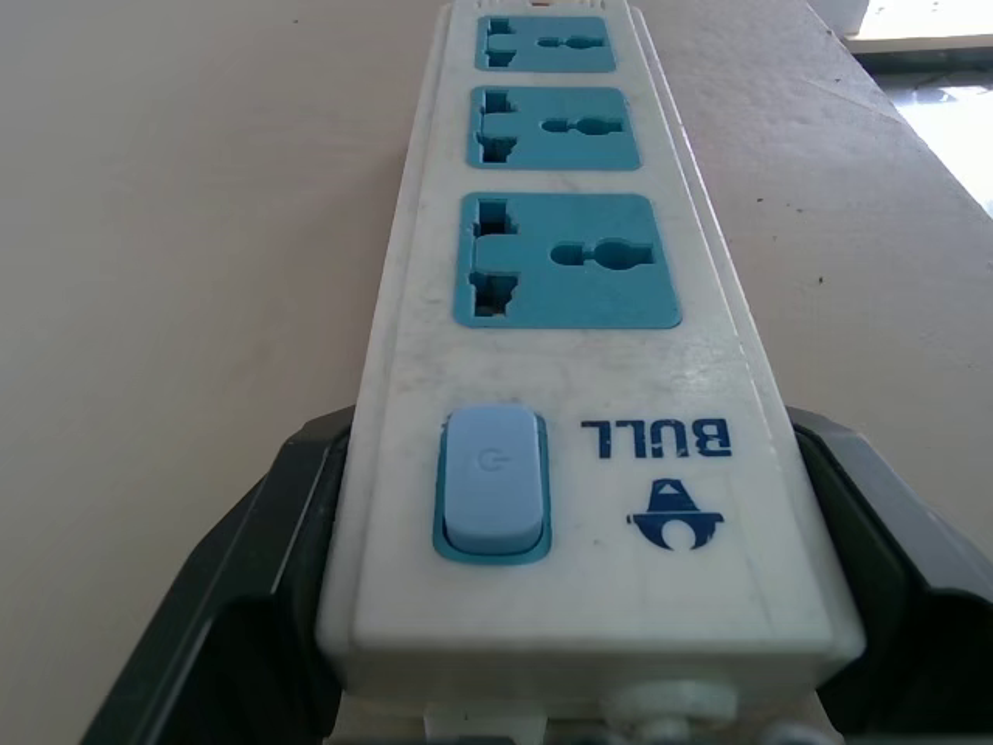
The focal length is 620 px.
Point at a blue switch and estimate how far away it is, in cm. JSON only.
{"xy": [494, 483], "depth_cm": 6.8}
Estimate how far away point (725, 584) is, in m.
0.063
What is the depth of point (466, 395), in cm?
7.9
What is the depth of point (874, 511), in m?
0.064
